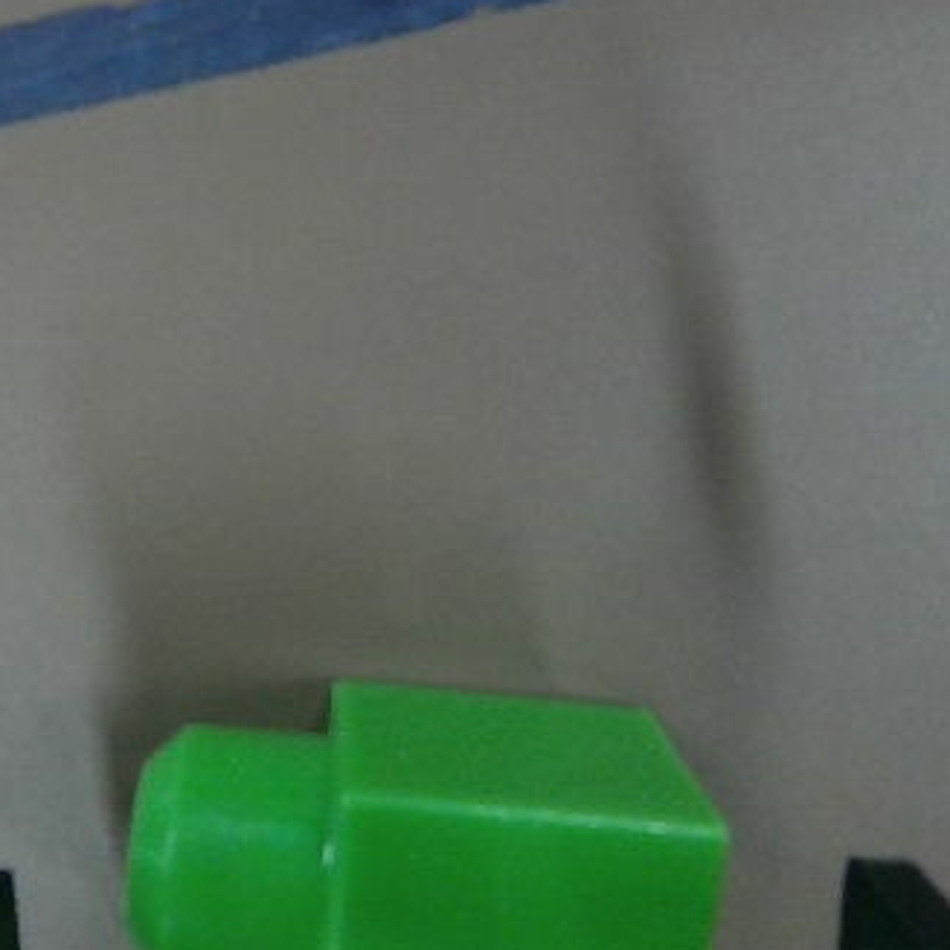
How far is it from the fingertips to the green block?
3.3 centimetres
